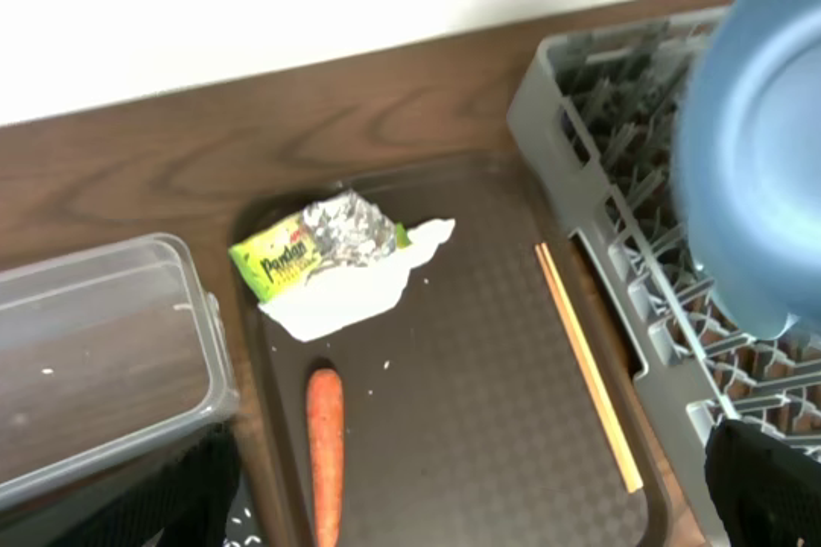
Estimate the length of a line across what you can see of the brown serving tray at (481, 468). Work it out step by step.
Real span ≈ 30.3 cm
Edges: (264, 414), (601, 339)
Apparent span = √((601 − 264)² + (414 − 339)²) = 345 px
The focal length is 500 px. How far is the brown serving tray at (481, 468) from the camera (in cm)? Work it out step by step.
Distance from the camera = focal length × real span ÷ apparent span = 500 × 30.3 ÷ 345 = 43.9 cm
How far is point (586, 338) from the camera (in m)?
0.47
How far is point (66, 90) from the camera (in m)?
0.44
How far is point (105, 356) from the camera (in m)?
0.39
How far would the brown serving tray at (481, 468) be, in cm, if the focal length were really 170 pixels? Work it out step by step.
Distance from the camera = focal length × real span ÷ apparent span = 170 × 30.3 ÷ 345 = 14.9 cm
